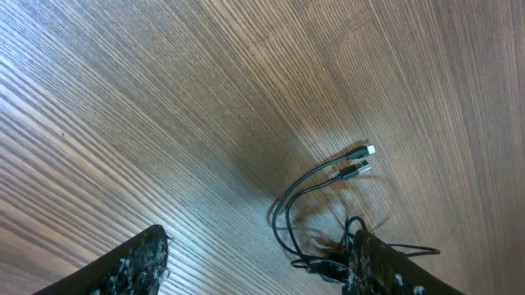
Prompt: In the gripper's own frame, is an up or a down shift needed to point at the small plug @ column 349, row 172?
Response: down

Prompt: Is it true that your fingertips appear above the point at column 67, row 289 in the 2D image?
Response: yes

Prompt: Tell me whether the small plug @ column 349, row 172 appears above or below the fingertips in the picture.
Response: above

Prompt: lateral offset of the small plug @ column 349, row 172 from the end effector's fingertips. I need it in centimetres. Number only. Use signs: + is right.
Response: +9

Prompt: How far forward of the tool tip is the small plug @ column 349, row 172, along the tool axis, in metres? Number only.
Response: 0.17

